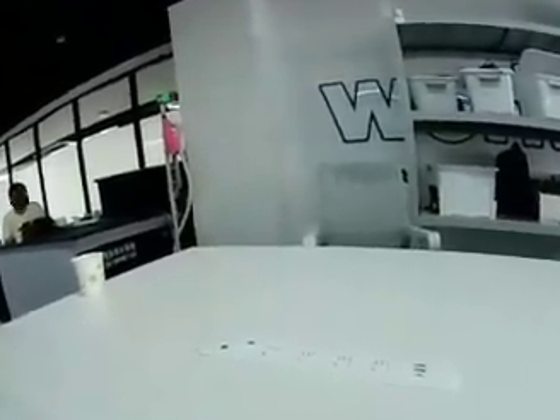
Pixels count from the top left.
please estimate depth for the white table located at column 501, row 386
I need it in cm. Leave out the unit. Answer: 27.4
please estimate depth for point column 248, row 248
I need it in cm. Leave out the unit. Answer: 102.7
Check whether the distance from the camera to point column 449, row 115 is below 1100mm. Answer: no
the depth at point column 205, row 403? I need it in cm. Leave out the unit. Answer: 28.6
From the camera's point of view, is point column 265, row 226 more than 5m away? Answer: no
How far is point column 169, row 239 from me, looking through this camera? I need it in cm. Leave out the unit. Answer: 273.6
